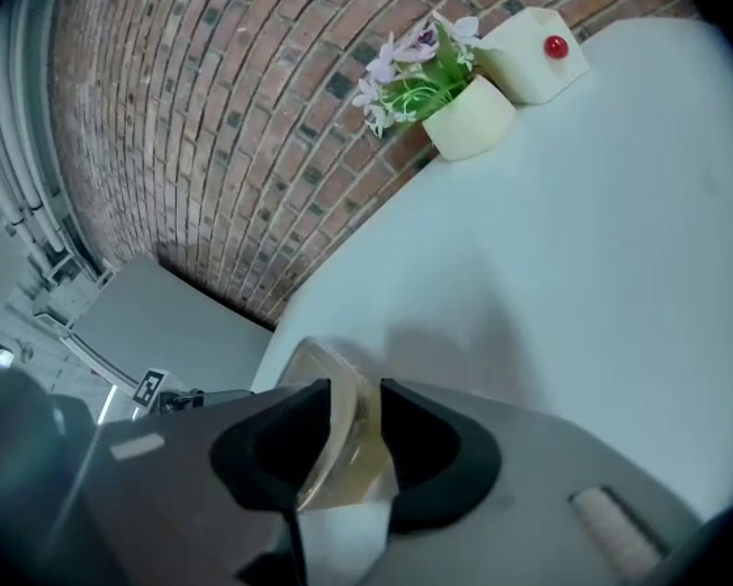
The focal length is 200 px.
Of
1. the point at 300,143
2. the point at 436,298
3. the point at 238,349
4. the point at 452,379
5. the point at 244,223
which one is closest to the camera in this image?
the point at 452,379

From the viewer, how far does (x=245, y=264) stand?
2.080 feet

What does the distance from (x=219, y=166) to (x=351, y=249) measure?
40.3 cm

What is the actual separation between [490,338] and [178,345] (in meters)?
0.949

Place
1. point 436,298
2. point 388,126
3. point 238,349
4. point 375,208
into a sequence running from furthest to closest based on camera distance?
point 238,349 → point 375,208 → point 388,126 → point 436,298

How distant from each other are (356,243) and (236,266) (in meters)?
0.526

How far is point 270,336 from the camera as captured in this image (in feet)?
2.873

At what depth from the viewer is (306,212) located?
45.6 centimetres

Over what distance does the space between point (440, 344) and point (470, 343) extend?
0.078ft

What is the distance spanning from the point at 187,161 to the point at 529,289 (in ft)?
2.331

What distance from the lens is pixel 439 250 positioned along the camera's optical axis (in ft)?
0.640

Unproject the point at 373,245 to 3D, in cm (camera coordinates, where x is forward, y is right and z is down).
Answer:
(33.4, 1.3, -8.2)

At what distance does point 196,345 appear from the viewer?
627 millimetres

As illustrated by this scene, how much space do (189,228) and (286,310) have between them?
18.43 inches

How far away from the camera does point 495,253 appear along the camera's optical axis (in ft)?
0.452

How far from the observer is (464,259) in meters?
0.162

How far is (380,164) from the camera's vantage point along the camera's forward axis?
352mm

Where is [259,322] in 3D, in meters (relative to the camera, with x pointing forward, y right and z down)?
(0.980, -0.575, 0.165)

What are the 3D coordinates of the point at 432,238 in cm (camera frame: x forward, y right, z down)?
(21.3, 7.5, -6.0)

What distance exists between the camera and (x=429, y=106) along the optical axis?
0.177 meters

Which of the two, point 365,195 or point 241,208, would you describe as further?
point 241,208

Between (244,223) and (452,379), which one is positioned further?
(244,223)
